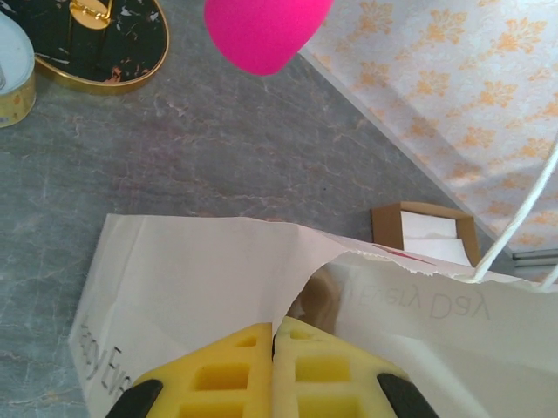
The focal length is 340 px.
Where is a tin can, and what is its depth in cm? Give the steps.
Location: (16, 48)
Endpoints: (17, 25), (17, 121)
Span in pixels = 121 − 25 = 96 px
Real span ≈ 7.7 cm
Depth = focal length × real span / span in pixels = 340 × 7.7 / 96 = 27.3 cm
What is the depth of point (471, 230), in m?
0.615
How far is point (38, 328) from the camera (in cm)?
28.2
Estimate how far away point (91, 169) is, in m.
0.328
